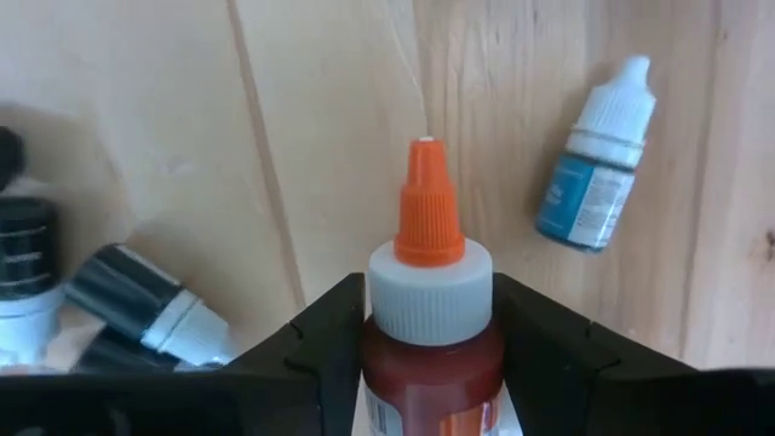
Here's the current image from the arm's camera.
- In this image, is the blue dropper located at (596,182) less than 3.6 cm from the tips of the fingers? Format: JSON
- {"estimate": false}
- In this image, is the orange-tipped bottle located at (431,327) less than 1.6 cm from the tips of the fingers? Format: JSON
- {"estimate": false}
